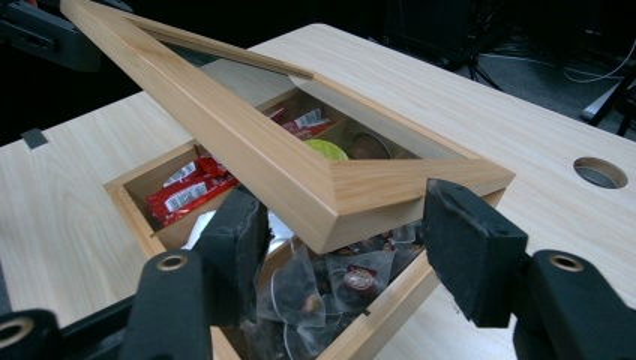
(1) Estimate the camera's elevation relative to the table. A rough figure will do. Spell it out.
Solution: Twenty-six centimetres.
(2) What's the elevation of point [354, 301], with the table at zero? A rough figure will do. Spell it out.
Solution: Six centimetres.
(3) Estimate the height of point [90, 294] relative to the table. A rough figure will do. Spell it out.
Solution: Zero centimetres.
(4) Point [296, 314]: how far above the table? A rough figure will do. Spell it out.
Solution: Five centimetres.
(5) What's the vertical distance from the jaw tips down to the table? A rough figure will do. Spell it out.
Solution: Eighteen centimetres.
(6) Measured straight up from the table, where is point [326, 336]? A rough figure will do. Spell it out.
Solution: Four centimetres.
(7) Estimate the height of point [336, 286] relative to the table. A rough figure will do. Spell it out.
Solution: Six centimetres.
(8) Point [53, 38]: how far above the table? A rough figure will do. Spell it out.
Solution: Twenty centimetres.
